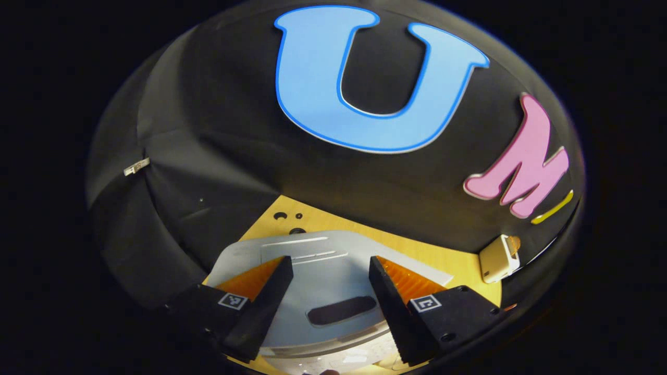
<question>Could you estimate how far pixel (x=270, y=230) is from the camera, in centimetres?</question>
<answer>50.5 cm</answer>
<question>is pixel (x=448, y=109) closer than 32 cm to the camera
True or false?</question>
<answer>True</answer>
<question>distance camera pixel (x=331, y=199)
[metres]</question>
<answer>0.472 m</answer>
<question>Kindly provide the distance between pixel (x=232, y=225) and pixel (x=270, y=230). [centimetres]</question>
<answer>28.5 cm</answer>
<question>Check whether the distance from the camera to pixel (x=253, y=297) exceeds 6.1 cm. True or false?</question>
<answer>True</answer>
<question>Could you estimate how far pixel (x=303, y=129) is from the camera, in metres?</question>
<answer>0.293 m</answer>
